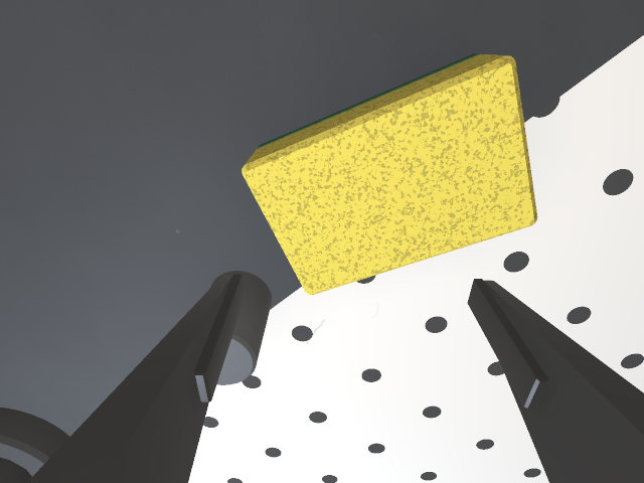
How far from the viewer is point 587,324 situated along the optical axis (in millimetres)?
193

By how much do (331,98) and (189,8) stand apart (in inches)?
2.34

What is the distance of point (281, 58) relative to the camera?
135mm

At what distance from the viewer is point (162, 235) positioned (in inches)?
6.85

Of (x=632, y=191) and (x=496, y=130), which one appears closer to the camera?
(x=496, y=130)

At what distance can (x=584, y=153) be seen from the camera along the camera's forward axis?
149 millimetres

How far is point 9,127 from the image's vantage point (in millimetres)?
151

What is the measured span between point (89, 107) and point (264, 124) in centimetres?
7.2

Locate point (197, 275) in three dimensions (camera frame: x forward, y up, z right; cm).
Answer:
(18.5, -1.7, -6.4)

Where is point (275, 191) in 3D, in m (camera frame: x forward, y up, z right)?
(0.128, 0.018, -0.017)

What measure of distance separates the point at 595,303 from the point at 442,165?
0.13m

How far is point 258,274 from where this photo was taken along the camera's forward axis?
18.3 cm

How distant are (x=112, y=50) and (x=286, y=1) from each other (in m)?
0.07

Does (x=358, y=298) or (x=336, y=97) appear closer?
(x=336, y=97)

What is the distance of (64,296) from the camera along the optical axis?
19.4cm

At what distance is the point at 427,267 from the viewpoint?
0.585 feet

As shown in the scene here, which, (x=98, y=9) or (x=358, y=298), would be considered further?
(x=358, y=298)
